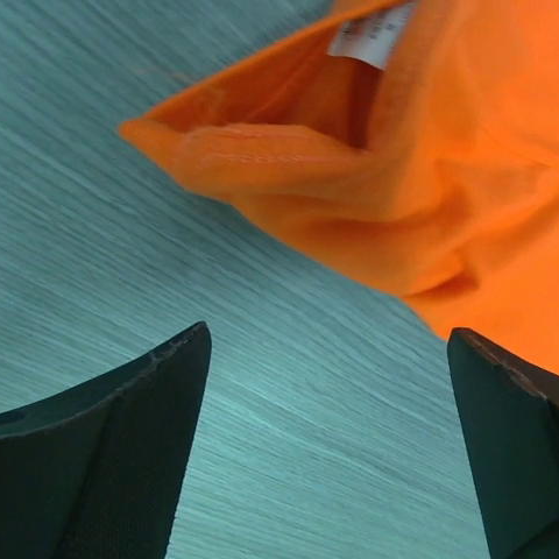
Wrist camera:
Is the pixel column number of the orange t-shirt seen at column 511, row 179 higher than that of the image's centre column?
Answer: yes
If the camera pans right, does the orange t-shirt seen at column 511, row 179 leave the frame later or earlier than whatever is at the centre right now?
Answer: later
